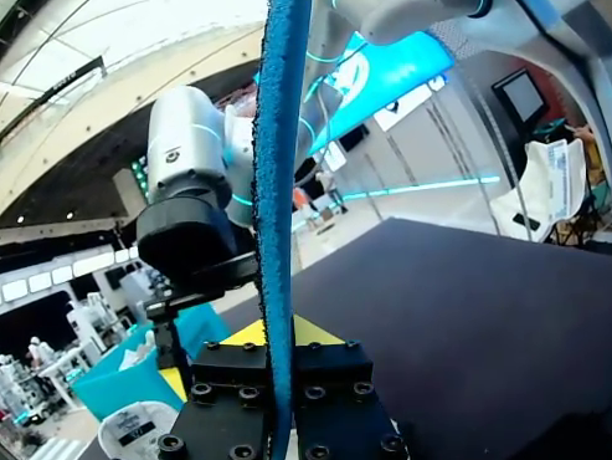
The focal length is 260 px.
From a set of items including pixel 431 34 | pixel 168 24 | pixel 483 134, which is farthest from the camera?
pixel 168 24

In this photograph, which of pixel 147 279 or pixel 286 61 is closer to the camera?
pixel 286 61

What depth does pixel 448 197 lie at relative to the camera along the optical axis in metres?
3.22

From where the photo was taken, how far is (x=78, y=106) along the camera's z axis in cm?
383.6

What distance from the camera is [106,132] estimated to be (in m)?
4.57

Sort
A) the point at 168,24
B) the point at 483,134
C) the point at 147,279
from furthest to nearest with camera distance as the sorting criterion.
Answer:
1. the point at 147,279
2. the point at 168,24
3. the point at 483,134

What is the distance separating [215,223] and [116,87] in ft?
22.34

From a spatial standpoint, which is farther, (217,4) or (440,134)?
(217,4)

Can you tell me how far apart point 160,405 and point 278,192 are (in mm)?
193

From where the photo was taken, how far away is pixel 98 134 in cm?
443.0

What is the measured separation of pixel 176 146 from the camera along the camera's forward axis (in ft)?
0.78

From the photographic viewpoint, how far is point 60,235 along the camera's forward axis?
4581 millimetres

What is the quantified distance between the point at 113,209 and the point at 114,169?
114.5cm

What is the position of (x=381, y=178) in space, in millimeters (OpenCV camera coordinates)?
(1538, -1019, 5080)

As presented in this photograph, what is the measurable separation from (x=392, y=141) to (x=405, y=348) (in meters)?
4.59

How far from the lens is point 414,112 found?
3493 millimetres

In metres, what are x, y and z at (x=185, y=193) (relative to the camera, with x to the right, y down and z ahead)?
(-0.112, -0.034, 0.225)

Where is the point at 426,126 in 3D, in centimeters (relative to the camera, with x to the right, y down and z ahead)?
(184.2, -151.8, 343.9)

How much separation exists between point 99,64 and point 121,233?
15.022ft

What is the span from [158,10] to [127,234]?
580.1 centimetres

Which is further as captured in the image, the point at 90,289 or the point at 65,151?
the point at 90,289

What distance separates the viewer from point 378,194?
5.33m

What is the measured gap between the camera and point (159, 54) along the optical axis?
444.0 centimetres
